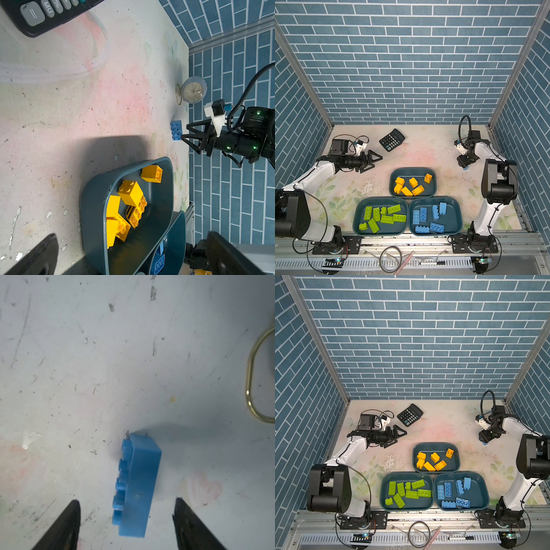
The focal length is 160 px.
you're the gripper. is the blue lego @ [138, 484] less than 3 cm from your fingertips?

yes

